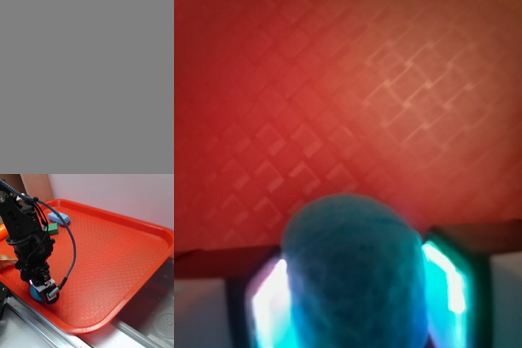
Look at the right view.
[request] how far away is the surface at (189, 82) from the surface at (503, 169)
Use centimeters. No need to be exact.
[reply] 11cm
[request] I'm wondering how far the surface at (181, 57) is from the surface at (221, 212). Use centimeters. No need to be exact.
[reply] 6cm
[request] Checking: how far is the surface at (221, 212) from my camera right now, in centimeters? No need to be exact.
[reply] 8cm
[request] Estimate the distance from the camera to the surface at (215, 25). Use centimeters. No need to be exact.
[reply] 8cm
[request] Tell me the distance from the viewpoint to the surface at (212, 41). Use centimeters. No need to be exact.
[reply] 8cm
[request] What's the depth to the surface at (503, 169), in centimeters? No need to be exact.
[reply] 7cm
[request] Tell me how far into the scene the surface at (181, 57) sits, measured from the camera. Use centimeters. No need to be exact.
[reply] 8cm
